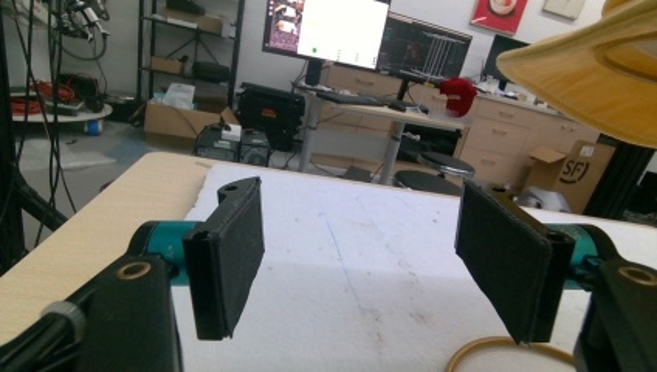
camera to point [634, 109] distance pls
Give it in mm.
The depth is 161 millimetres.
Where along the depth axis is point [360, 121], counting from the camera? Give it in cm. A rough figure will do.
Approximately 278 centimetres.
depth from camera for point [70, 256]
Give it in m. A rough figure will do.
0.25 metres or so.
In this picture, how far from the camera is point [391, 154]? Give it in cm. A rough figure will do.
It's roughly 218 centimetres from the lens.
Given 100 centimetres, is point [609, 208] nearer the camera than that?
Nope
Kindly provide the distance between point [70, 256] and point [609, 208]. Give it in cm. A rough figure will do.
Straight line: 189 centimetres.
